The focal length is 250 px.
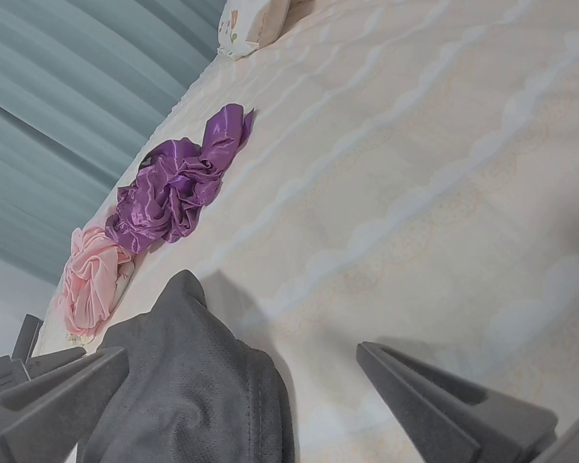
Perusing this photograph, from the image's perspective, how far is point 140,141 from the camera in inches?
53.55

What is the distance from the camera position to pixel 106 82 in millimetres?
1048

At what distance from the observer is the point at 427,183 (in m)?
0.13

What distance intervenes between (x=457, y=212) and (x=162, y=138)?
0.89 metres

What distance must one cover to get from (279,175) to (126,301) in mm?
290

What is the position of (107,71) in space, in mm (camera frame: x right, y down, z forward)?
(-979, -914, 1011)

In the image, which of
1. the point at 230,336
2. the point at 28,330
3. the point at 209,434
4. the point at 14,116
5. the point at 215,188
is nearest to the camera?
the point at 209,434

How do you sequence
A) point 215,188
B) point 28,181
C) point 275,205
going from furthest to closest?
point 28,181
point 215,188
point 275,205

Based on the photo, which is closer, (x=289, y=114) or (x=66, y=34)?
(x=289, y=114)

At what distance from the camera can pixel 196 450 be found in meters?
0.10

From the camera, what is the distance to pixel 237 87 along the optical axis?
0.44 m

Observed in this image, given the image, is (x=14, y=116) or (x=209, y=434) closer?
(x=209, y=434)

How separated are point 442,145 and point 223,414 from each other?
19.1 cm

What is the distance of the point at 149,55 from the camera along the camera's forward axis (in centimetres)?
104.8

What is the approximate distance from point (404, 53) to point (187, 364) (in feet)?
0.97

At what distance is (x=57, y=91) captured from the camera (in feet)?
3.11

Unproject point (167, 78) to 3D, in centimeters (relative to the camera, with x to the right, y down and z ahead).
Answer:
(-65.8, -87.8, 116.8)

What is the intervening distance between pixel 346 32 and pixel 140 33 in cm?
133.7

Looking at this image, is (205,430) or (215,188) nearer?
(205,430)

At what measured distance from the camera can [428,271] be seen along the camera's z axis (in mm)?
112

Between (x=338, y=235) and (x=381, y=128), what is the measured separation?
0.09 m

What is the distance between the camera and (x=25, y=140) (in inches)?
40.35

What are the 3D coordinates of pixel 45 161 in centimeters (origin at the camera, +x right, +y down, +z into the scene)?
(-165.9, -49.0, 117.5)
